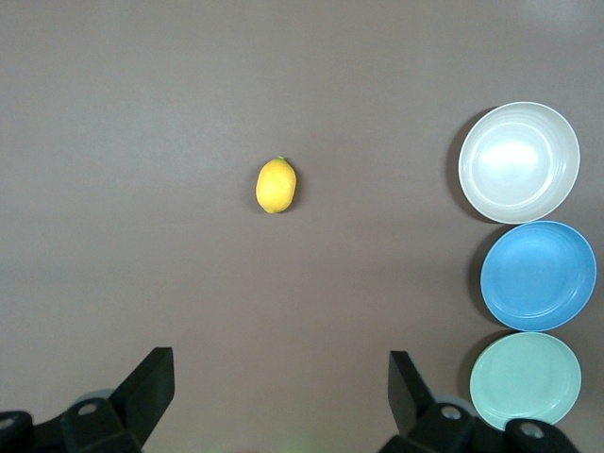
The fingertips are 0.481 meters off the table.
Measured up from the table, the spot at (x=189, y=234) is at 0.000 meters.
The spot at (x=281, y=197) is 0.053 meters above the table.
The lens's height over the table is 0.634 meters.
